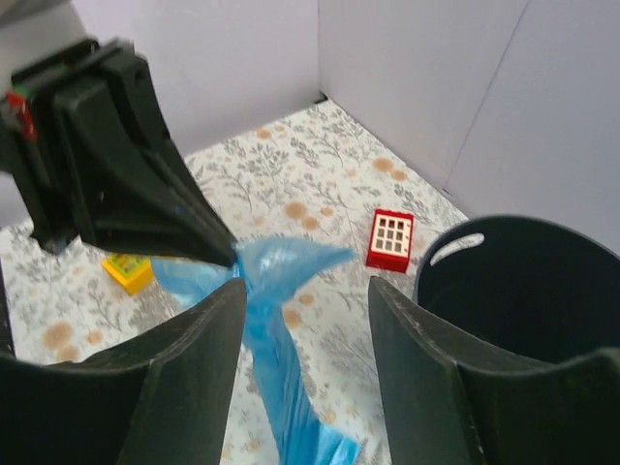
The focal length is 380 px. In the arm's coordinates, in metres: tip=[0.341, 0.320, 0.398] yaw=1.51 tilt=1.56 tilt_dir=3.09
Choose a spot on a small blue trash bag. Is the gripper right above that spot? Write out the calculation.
Small blue trash bag: pixel (276, 265)
Spot straight below the gripper: (315, 459)
Gap right in the image ≈ -0.021 m
Gap up in the image ≈ 0.056 m
Image right, in the arm's axes = (cos(yaw), sin(yaw)) = (cos(1.51), sin(1.51)) = (0.061, 0.998)
Image up, in the arm's axes = (-sin(yaw), cos(yaw)) = (-0.998, 0.061)
Move = gap right × image right + gap up × image up = -0.021 × (0.061, 0.998) + 0.056 × (-0.998, 0.061) = (-0.057, -0.018) m
Goal = tip + move = (0.341, 0.320) + (-0.057, -0.018) = (0.284, 0.302) m
Distance to move = √((-0.057)² + (-0.018)²) = 0.060 m
Lined up (within 0.02 m)? 0.060 ≥ 0.02, so no
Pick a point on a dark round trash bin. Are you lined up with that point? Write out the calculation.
Dark round trash bin: pixel (535, 290)
Spot straight below the gripper: (315, 459)
Gap right in the image ≈ 0.227 m
Gap up in the image ≈ 0.126 m
Image right, in the arm's axes = (cos(yaw), sin(yaw)) = (cos(1.51), sin(1.51)) = (0.061, 0.998)
Image up, in the arm's axes = (-sin(yaw), cos(yaw)) = (-0.998, 0.061)
Move = gap right × image right + gap up × image up = 0.227 × (0.061, 0.998) + 0.126 × (-0.998, 0.061) = (-0.112, 0.234) m
Goal = tip + move = (0.341, 0.320) + (-0.112, 0.234) = (0.229, 0.554) m
Distance to move = √((-0.112)² + 0.234²) = 0.259 m
Lined up (within 0.02 m)? 0.259 ≥ 0.02, so no
